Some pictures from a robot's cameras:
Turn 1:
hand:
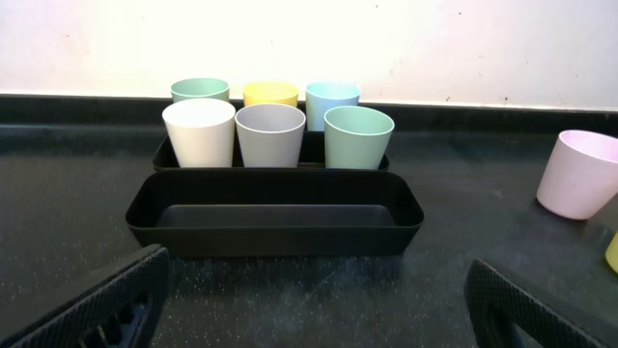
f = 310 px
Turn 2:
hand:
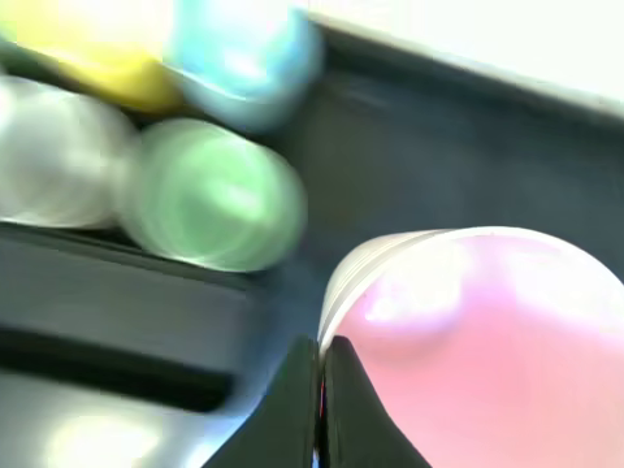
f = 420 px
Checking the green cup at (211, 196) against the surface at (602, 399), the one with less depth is the surface at (602, 399).
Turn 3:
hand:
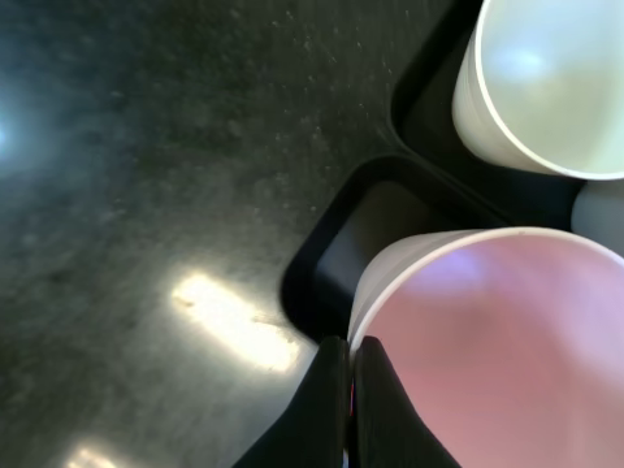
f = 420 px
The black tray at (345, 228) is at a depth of 21.1 centimeters.
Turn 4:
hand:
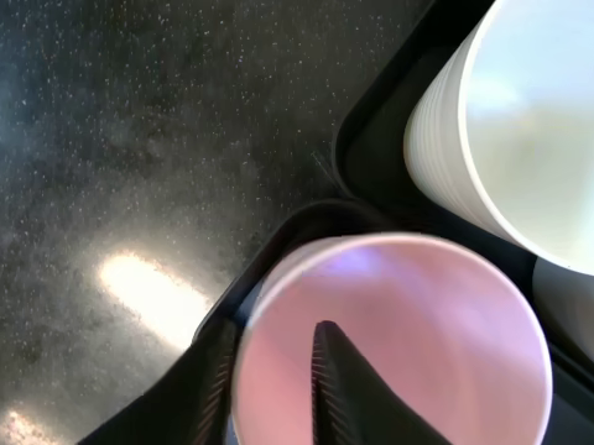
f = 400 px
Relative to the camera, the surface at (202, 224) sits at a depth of 17.7 centimeters.
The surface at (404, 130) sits 18.2 centimeters from the camera.
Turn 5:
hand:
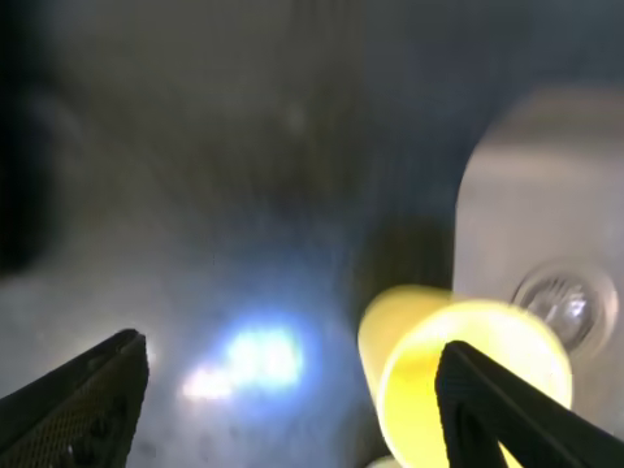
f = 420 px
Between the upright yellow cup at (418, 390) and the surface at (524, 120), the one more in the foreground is the upright yellow cup at (418, 390).
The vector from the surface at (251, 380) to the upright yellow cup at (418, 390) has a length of 10.3 centimeters.
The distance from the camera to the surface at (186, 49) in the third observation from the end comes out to 21.5 centimeters.
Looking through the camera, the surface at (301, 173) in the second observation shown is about 32.9 centimeters away.
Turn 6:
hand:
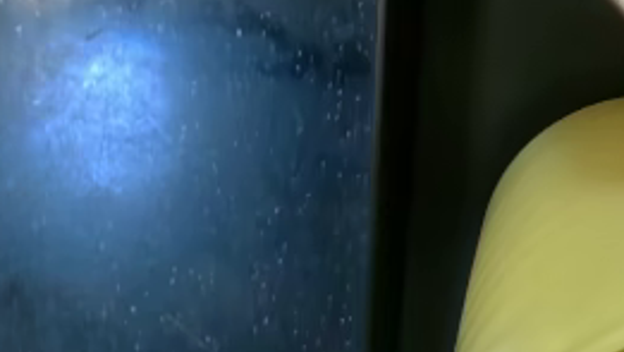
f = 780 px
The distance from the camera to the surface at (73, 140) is 16.1 centimeters.
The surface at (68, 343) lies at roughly 17.5 centimeters from the camera.
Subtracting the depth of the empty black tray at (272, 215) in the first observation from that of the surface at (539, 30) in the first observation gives 12.1 centimeters.
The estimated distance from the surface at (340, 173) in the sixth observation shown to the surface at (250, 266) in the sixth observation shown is 2.8 centimeters.
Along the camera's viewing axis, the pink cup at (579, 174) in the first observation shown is 32.5 centimeters out.
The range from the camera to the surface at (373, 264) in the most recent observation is 16.4 centimeters.
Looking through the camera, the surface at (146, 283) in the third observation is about 22.2 centimeters away.
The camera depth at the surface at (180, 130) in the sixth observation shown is 15.9 centimeters.
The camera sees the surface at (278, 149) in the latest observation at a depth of 15.9 centimeters.
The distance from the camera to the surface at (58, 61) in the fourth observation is 17.0 centimeters.
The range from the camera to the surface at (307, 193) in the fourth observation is 18.0 centimeters.
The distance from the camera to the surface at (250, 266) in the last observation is 16.7 centimeters.
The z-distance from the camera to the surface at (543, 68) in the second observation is 29.5 centimeters.
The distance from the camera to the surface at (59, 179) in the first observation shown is 37.2 centimeters.
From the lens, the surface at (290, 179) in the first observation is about 32.6 centimeters away.
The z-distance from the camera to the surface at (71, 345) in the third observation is 22.7 centimeters.
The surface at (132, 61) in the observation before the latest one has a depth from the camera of 22.1 centimeters.
